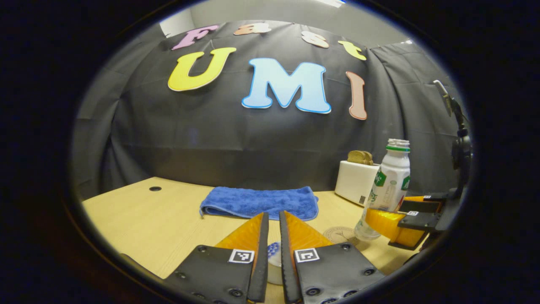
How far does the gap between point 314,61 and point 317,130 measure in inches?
19.11

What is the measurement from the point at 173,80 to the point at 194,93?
6.87 inches

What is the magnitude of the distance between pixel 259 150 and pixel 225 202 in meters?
0.27

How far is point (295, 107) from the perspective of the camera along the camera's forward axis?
1.777 ft

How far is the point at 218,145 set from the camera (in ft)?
1.72

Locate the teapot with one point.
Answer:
(274,261)

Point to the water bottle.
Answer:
[390, 177]

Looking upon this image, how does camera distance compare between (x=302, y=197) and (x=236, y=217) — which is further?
(x=302, y=197)

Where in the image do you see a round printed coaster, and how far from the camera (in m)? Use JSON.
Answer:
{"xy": [339, 234], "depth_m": 0.240}

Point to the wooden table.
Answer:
[139,219]

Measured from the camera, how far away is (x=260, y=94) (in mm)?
529

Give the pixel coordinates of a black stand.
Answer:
[460,152]

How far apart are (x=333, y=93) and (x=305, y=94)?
164 millimetres

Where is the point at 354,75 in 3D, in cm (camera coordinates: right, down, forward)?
(53.2, -56.1, 57.8)

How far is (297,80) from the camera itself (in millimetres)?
541

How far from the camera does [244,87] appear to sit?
52.9 cm

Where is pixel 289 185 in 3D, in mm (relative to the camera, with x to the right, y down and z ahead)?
(85, 157, 564)

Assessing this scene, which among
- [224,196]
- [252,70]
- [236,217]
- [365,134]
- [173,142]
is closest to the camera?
[236,217]

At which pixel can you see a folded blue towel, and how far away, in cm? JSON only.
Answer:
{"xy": [259, 202], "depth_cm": 38.6}

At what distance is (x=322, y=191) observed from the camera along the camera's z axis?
581mm

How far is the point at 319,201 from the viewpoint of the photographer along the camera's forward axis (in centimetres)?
46.9

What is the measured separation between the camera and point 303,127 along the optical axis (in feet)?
1.80

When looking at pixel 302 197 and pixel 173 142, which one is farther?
pixel 173 142
